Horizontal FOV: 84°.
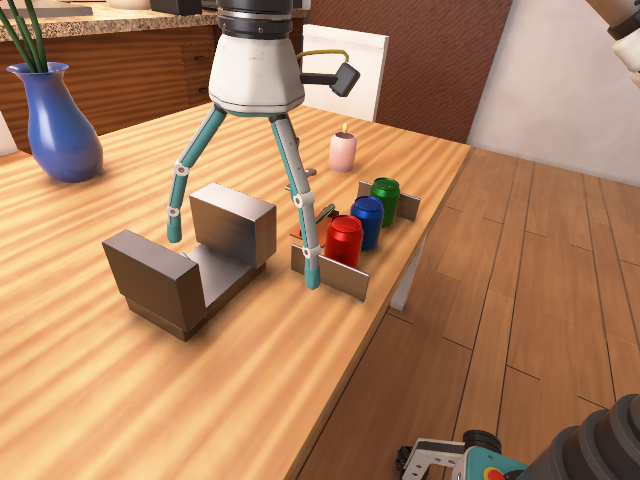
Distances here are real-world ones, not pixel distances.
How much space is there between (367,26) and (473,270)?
254.0 cm

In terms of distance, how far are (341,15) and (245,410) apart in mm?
3698

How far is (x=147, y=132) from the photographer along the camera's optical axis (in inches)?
44.93

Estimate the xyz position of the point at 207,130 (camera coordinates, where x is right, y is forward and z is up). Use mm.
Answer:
(-105, 330, 102)

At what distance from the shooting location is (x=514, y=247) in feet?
6.96

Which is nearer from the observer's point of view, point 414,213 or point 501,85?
point 414,213

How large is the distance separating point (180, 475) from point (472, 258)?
1915 millimetres

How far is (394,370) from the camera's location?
1.39 meters

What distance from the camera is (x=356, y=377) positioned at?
135.2cm

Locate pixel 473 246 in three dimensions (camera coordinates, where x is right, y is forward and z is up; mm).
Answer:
(906, 2098, -38)

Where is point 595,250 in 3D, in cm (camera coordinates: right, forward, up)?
(167.3, 215.8, -6.4)

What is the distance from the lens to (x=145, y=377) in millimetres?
472

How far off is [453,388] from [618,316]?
40.46 inches

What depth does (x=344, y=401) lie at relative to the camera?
127.2 cm

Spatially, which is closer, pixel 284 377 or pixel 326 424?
pixel 284 377

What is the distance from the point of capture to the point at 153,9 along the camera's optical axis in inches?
92.55

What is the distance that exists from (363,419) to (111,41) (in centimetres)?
234.7

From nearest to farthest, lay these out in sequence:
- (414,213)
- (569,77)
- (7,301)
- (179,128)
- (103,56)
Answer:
(7,301) < (414,213) < (179,128) < (103,56) < (569,77)

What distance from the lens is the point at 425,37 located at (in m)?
3.08

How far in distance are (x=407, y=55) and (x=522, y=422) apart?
3034mm

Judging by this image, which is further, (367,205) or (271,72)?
(367,205)

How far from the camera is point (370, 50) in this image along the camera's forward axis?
69.95 inches

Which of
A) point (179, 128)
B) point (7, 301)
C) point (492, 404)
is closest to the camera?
point (7, 301)
